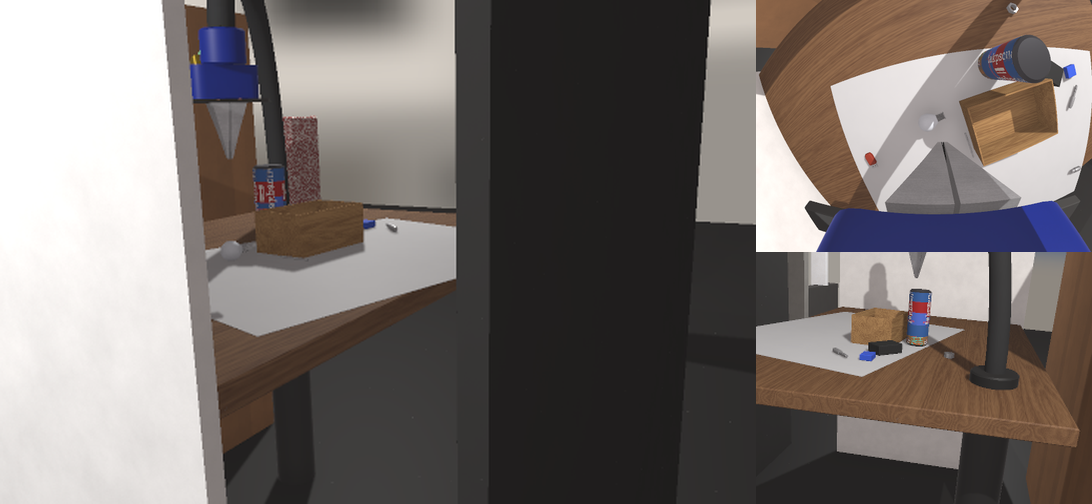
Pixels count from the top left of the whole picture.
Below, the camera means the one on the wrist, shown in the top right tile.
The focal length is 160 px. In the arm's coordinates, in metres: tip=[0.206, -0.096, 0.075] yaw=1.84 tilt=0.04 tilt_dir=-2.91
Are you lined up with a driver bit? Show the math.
Driver bit: at (969, 145)
Spot straight below the gripper: (936, 109)
Error right in the picture ≈ 0.064 m
Error up in the picture ≈ -0.069 m
Picture right, in the arm's axes = (cos(yaw), sin(yaw)) = (cos(1.84), sin(1.84)) = (-0.266, 0.964)
Picture up, in the arm's axes = (-sin(yaw), cos(yaw)) = (-0.964, -0.266)
Move = error right × picture right + error up × picture up = 0.064 × (-0.266, 0.964) + (-0.069) × (-0.964, -0.266) = (0.049, 0.080) m
Target = tip + move = (0.206, -0.096) + (0.049, 0.080) = (0.255, -0.016) m
Length of the move = √(0.049² + 0.080²) = 0.094 m
Lined up (within 0.02 m)? 0.094 ≥ 0.02, so no
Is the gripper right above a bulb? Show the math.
Bulb: at (929, 121)
Spot straight below the gripper: (936, 109)
Error right in the picture ≈ -0.012 m
Error up in the picture ≈ -0.014 m
Picture right, in the arm's axes = (cos(yaw), sin(yaw)) = (cos(1.84), sin(1.84)) = (-0.266, 0.964)
Picture up, in the arm's axes = (-sin(yaw), cos(yaw)) = (-0.964, -0.266)
Move = error right × picture right + error up × picture up = -0.012 × (-0.266, 0.964) + (-0.014) × (-0.964, -0.266) = (0.017, -0.008) m
Target = tip + move = (0.206, -0.096) + (0.017, -0.008) = (0.223, -0.104) m
Length of the move = √(0.017² + (-0.008)²) = 0.019 m
Lined up (within 0.02 m)? 0.019 < 0.02, so yes
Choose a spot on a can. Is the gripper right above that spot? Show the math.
Can: at (1017, 61)
Spot straight below the gripper: (936, 109)
Error right in the picture ≈ 0.073 m
Error up in the picture ≈ 0.078 m
Picture right, in the arm's axes = (cos(yaw), sin(yaw)) = (cos(1.84), sin(1.84)) = (-0.266, 0.964)
Picture up, in the arm's axes = (-sin(yaw), cos(yaw)) = (-0.964, -0.266)
Move = error right × picture right + error up × picture up = 0.073 × (-0.266, 0.964) + 0.078 × (-0.964, -0.266) = (-0.095, 0.050) m
Target = tip + move = (0.206, -0.096) + (-0.095, 0.050) = (0.111, -0.046) m
Length of the move = √((-0.095)² + 0.050²) = 0.107 m
Lined up (within 0.02 m)? 0.107 ≥ 0.02, so no
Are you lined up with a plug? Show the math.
Plug: at (871, 160)
Spot straight below the gripper: (936, 109)
Error right in the picture ≈ -0.131 m
Error up in the picture ≈ -0.101 m
Picture right, in the arm's axes = (cos(yaw), sin(yaw)) = (cos(1.84), sin(1.84)) = (-0.266, 0.964)
Picture up, in the arm's axes = (-sin(yaw), cos(yaw)) = (-0.964, -0.266)
Move = error right × picture right + error up × picture up = -0.131 × (-0.266, 0.964) + (-0.101) × (-0.964, -0.266) = (0.132, -0.099) m
Target = tip + move = (0.206, -0.096) + (0.132, -0.099) = (0.338, -0.195) m
Length of the move = √(0.132² + (-0.099)²) = 0.165 m
Lined up (within 0.02 m)? 0.165 ≥ 0.02, so no
